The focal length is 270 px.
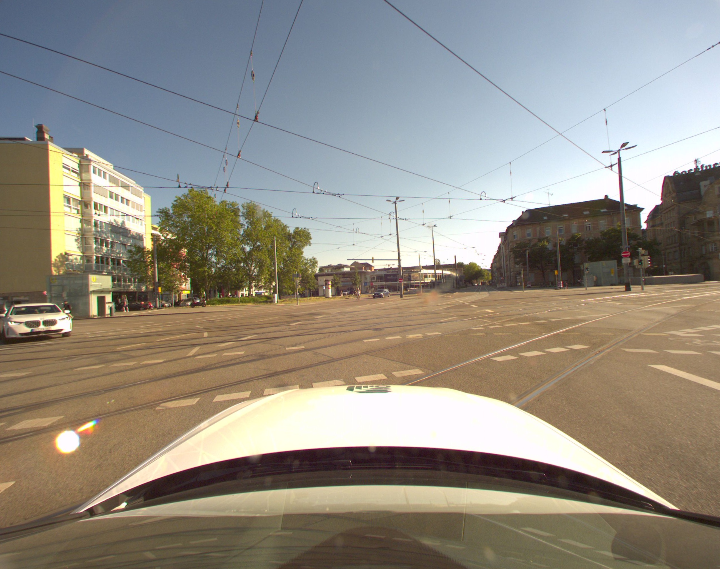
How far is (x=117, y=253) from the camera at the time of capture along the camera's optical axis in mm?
44966

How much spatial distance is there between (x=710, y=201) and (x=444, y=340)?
88221 millimetres

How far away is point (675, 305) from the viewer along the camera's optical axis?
493 inches

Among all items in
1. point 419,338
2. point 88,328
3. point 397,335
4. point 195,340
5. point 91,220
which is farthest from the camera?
point 91,220

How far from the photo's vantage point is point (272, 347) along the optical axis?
7728mm

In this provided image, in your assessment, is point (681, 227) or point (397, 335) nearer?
point (397, 335)

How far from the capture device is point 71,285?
2572 centimetres

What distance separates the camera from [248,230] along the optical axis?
4969 centimetres

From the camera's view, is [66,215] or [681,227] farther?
[681,227]

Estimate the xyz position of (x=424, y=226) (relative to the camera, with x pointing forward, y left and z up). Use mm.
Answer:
(17493, -3836, 3651)

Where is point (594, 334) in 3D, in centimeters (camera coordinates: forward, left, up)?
(706, -602, -134)

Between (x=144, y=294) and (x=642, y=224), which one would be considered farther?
(x=642, y=224)

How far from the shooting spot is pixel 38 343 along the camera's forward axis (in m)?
11.3

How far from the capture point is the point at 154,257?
145 ft

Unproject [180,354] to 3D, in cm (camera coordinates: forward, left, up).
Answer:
(741, 507, -195)

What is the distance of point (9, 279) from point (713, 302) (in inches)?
2608

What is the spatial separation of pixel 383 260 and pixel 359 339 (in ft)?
102

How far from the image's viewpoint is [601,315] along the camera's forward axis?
10.6 metres

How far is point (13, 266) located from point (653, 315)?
2413 inches

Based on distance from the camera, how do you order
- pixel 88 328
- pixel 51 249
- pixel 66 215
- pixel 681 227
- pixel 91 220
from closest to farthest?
1. pixel 88 328
2. pixel 51 249
3. pixel 66 215
4. pixel 91 220
5. pixel 681 227

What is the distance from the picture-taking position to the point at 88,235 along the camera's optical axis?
132ft

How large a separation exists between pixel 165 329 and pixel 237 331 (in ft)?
17.8

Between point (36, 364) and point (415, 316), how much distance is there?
1306 cm
